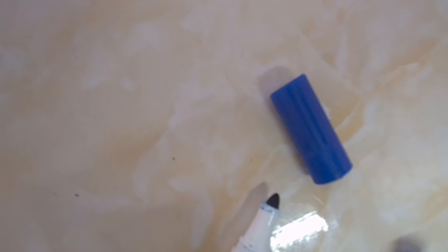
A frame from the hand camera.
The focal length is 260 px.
**Question:** Does the blue cap seen at 295,100 lie within pixel columns 0 to width / 2?
**Answer:** no

**Question:** Which half of the photo would a careless crop have to discard to lose the blue cap seen at 295,100, left or right?
**Answer:** right

